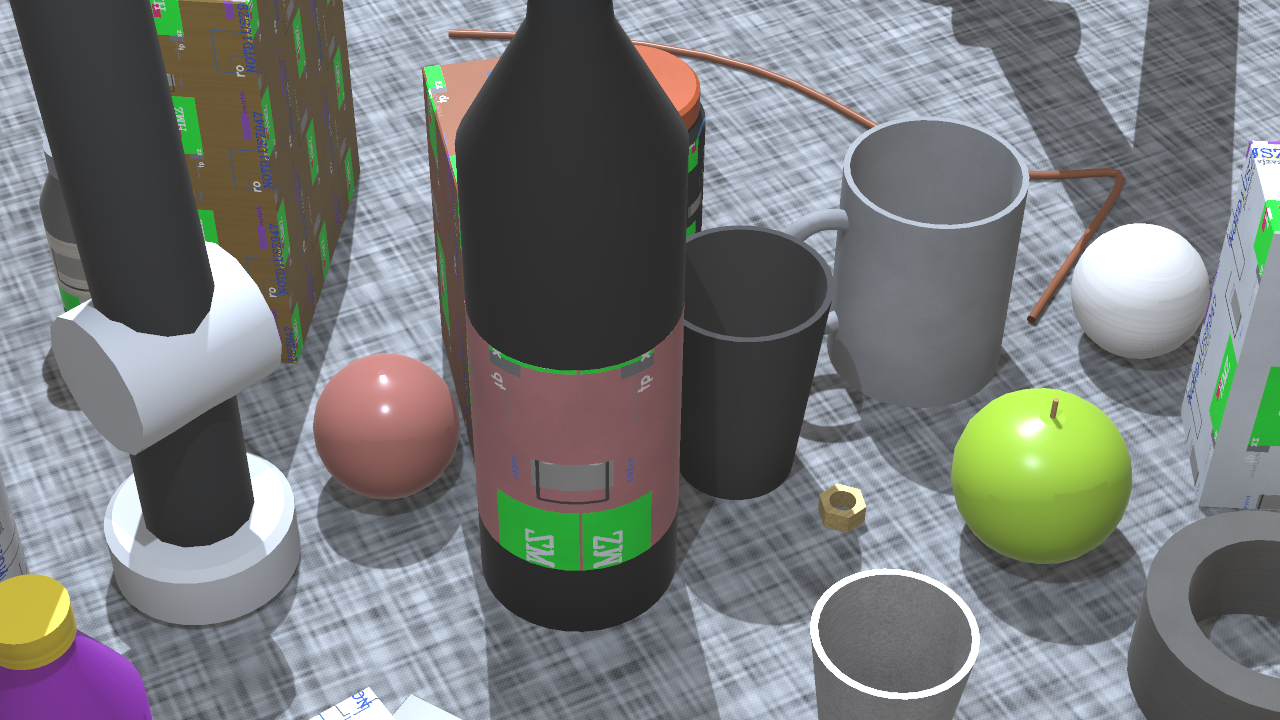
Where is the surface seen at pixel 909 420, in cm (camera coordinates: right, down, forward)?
(13.0, 2.9, 100.1)

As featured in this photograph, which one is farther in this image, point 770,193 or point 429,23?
point 429,23

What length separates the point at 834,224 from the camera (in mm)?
964

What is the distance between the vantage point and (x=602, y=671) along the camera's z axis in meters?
0.886

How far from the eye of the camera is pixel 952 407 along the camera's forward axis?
1.008 meters

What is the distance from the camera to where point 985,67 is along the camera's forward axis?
48.14 inches

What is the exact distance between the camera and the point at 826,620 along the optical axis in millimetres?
816

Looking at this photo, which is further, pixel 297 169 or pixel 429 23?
pixel 429 23

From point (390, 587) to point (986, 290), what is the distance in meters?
0.307

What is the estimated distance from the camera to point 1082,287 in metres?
1.010

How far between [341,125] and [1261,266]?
478 millimetres

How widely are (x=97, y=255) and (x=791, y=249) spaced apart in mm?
310

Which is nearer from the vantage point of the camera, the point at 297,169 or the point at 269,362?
the point at 269,362

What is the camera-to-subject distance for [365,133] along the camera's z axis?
1.169 meters

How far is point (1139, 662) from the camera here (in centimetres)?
86.8

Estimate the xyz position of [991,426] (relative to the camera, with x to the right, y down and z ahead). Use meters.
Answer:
(0.153, 0.029, 0.904)

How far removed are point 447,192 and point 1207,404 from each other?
0.360m
